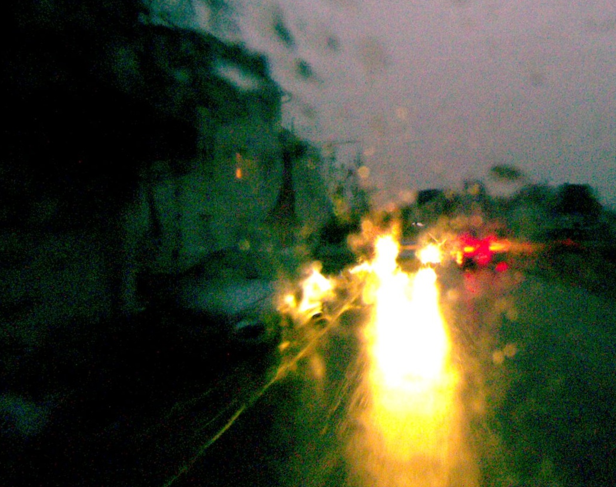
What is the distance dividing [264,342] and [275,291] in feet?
3.33

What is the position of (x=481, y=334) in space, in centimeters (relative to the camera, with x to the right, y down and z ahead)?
(296, 155, 867)

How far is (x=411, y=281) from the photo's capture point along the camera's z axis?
20460mm

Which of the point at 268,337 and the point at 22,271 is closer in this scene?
the point at 268,337

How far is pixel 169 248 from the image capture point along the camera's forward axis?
17531 millimetres

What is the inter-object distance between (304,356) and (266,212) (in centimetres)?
1629

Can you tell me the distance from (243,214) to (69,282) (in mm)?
12409

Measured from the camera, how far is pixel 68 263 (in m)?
9.76

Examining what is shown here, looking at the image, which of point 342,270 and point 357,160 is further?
point 357,160

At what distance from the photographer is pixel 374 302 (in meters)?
14.4

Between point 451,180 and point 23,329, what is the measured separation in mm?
46280

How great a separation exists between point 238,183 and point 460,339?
14556 mm

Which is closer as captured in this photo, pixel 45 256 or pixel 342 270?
pixel 45 256

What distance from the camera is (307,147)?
3168cm

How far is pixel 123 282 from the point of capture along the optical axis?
37.3ft

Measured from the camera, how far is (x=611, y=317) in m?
9.43

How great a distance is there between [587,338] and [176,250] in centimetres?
1304

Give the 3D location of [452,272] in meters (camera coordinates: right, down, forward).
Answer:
(6.81, 1.35, 24.21)

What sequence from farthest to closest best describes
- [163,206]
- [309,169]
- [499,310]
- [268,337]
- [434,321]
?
[309,169] > [163,206] > [499,310] > [434,321] > [268,337]

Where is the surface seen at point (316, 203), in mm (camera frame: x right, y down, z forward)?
(834, -2555, 34669)

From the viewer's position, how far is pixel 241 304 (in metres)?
7.33

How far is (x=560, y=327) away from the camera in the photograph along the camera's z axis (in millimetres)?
8837

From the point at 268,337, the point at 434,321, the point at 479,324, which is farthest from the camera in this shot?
the point at 434,321
